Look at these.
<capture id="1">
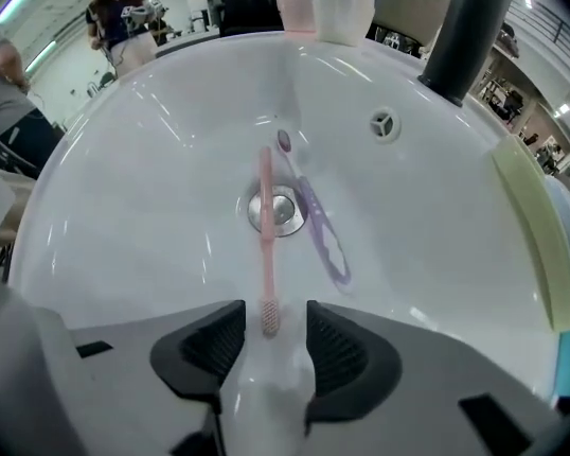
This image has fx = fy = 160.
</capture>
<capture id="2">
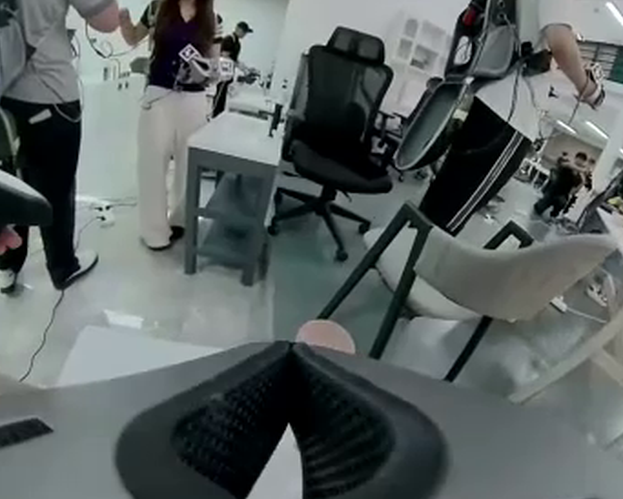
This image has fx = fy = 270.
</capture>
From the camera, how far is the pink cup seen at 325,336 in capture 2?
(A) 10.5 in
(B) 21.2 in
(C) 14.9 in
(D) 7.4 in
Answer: C
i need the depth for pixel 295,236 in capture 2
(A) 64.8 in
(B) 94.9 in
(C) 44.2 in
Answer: A
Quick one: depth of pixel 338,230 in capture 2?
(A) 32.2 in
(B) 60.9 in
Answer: B
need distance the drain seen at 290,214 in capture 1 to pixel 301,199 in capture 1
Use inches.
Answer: 0.8 in
